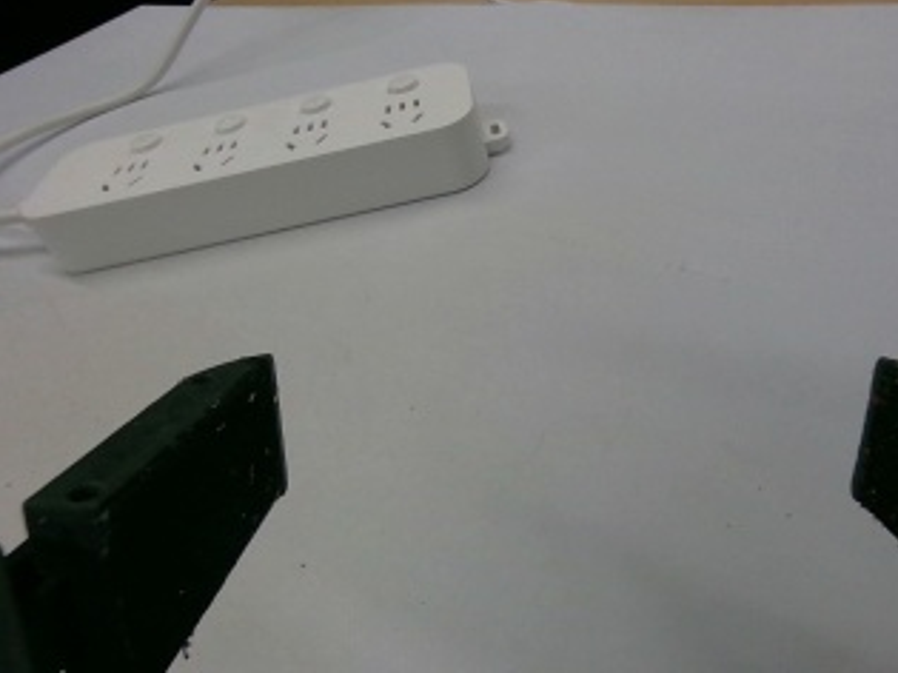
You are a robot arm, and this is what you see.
the strip near [260, 161] end-to-end length (cm) = 19.7
